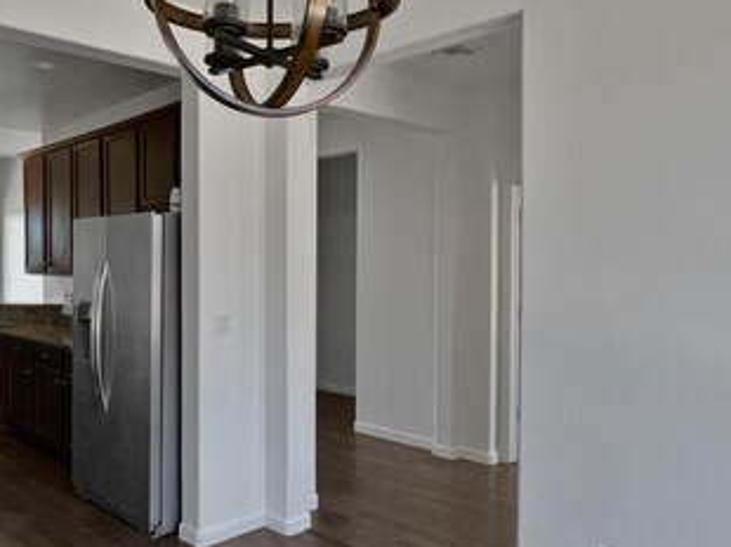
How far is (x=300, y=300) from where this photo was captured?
13.6 feet

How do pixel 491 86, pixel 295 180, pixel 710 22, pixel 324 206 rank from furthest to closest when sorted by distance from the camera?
pixel 324 206
pixel 491 86
pixel 295 180
pixel 710 22

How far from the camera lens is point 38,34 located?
312 cm

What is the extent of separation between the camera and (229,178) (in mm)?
3997

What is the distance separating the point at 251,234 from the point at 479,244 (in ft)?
8.24

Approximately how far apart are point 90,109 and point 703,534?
16.5 ft

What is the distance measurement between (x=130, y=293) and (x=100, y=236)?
0.44m

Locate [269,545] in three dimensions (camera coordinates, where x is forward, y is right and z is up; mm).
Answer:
(3853, -500, -1433)

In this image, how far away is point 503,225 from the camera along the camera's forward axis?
6172 mm

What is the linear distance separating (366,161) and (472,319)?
176cm

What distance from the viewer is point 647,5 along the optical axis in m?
2.86

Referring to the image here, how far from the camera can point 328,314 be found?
9.39 meters

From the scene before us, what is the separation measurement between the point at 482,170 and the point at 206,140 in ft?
9.17

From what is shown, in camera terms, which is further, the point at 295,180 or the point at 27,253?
the point at 27,253

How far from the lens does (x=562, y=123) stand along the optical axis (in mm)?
3039

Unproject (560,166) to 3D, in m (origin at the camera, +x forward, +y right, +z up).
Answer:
(3.04, 0.67, 0.37)

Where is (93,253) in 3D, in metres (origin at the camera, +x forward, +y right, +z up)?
(4.24, -1.56, 0.12)

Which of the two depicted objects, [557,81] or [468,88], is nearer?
[557,81]

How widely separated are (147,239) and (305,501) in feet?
5.52

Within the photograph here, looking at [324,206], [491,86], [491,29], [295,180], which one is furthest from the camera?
[324,206]

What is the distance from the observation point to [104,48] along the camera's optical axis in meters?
3.36

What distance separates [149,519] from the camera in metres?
3.82

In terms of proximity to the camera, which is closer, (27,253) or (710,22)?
(710,22)
